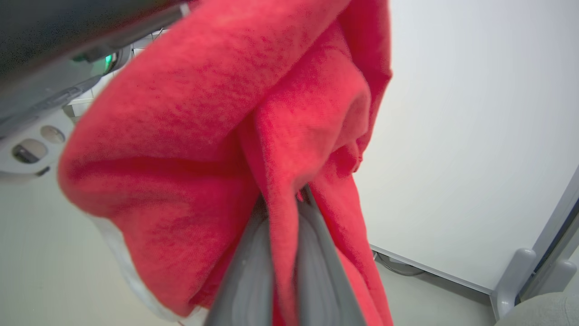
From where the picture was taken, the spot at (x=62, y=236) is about 77.7 centimetres away.
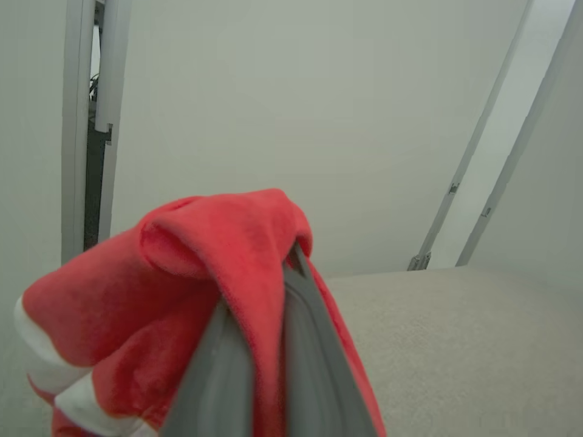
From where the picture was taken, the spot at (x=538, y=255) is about 74.2 centimetres away.
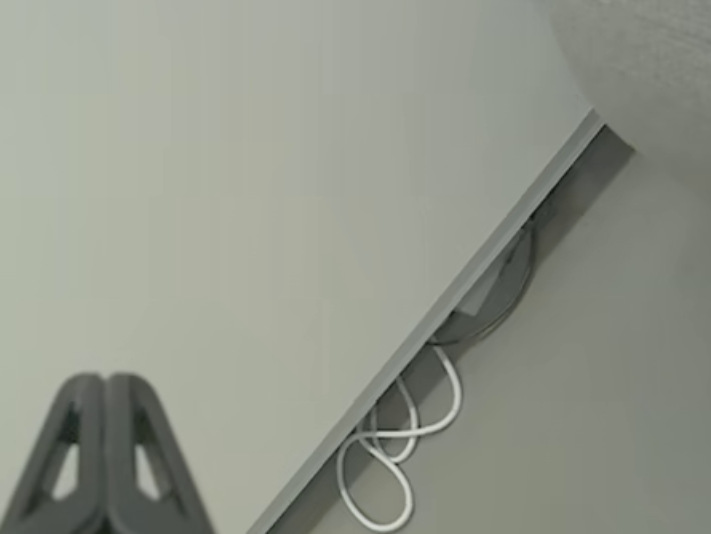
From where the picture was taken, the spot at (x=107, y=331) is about 75.2 centimetres away.
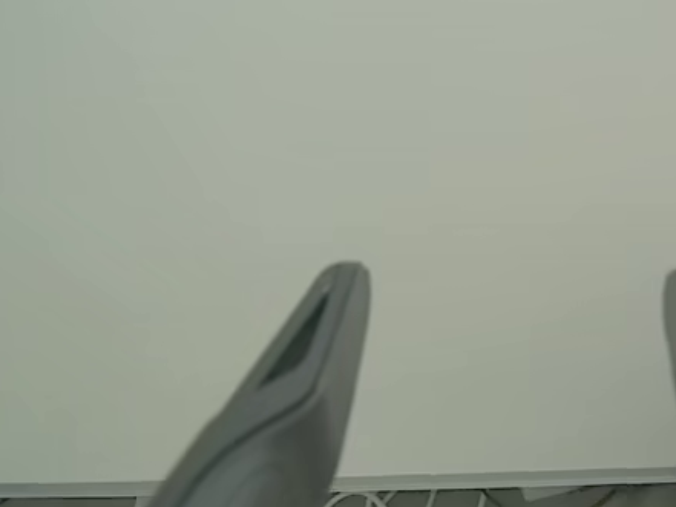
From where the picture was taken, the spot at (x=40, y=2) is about 75.1 centimetres away.
